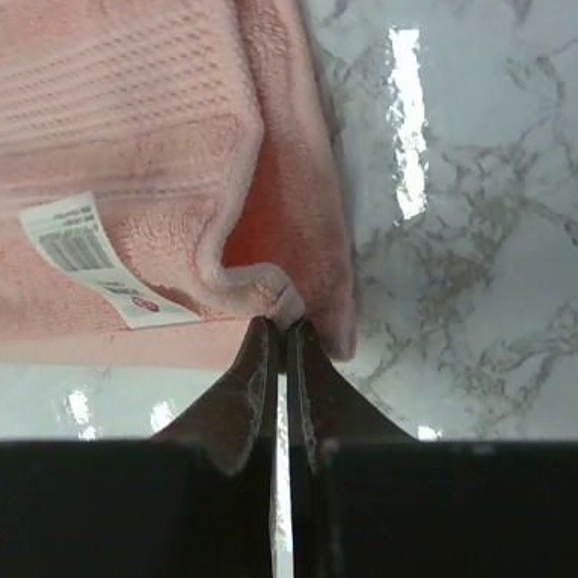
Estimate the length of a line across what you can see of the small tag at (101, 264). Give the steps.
Physical size: about 4.9 cm
Edge pixels: (49, 204), (152, 324)
Size in the image = sqrt((152 - 49)^2 + (324 - 204)^2) = 158 px
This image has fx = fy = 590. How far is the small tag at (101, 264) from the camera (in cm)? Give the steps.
Distance = focal length * physical size / size in the image = 590 * 4.9 / 158 = 18.3 cm
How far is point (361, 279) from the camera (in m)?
0.147
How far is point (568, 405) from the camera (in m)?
0.129
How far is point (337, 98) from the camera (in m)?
0.133
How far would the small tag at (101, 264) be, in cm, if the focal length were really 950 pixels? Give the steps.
Distance = focal length * physical size / size in the image = 950 * 4.9 / 158 = 29.5 cm
